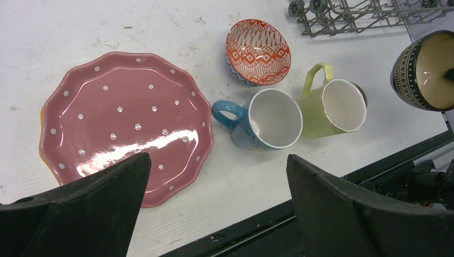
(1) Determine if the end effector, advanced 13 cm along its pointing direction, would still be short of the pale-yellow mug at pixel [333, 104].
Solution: yes
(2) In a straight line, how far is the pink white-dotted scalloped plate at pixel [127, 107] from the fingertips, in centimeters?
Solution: I estimate 19.5 cm.
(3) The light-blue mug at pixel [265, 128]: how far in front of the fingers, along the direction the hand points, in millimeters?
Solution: Close to 163 mm.
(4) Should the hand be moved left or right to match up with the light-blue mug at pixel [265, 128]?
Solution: Looks like right.
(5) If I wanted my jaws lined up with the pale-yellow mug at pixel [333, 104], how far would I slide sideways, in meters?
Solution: Roughly 0.174 m to the right.
